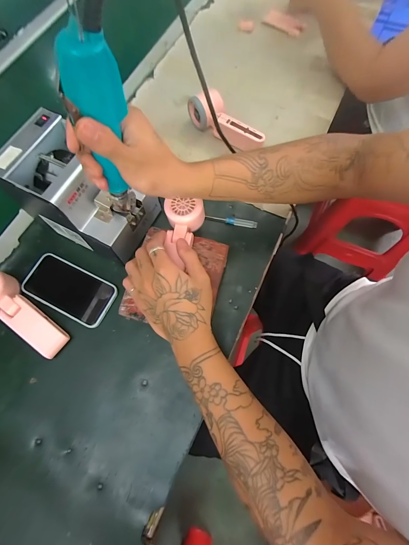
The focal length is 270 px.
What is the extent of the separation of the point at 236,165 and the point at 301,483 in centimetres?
35.4

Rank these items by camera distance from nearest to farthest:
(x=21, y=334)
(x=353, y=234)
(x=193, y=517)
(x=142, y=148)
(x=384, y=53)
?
(x=142, y=148) < (x=21, y=334) < (x=384, y=53) < (x=193, y=517) < (x=353, y=234)

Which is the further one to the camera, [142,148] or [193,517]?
[193,517]

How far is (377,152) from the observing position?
1.040 feet

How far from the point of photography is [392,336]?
0.961 ft

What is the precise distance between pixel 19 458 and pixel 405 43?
872mm

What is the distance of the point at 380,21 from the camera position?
787mm

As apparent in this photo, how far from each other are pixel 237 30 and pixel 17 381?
88.4cm

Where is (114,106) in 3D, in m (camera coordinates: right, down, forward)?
(-0.078, -0.144, 0.228)

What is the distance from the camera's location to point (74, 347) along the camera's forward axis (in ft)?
1.330

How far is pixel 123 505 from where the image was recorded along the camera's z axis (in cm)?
34.1

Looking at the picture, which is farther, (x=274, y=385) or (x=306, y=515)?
(x=274, y=385)

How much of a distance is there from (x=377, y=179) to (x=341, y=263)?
90.8 cm

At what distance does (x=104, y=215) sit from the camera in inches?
15.20

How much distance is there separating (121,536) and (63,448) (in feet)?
0.413

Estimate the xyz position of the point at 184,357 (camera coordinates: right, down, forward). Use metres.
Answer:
(-0.024, 0.103, 0.330)

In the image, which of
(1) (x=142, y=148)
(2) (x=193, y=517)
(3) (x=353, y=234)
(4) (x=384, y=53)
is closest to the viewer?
(1) (x=142, y=148)

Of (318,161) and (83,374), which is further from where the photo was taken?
(83,374)

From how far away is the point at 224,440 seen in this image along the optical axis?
301 millimetres

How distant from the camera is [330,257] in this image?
115.6cm

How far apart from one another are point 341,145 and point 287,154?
6.8 cm

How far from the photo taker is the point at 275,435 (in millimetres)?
305

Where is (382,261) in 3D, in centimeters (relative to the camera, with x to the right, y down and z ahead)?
(67.9, -4.3, 106.1)
